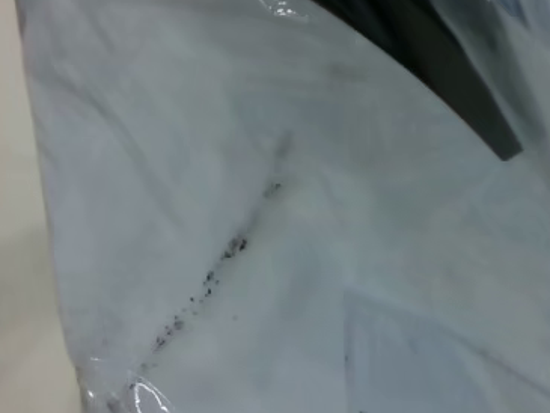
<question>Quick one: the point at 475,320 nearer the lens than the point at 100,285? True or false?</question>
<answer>True</answer>
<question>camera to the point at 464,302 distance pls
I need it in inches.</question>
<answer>12.6 in</answer>
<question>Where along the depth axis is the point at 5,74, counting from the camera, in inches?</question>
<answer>19.5 in</answer>
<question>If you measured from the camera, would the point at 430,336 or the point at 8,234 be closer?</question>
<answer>The point at 430,336</answer>
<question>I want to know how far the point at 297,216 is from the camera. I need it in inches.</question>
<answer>14.3 in</answer>
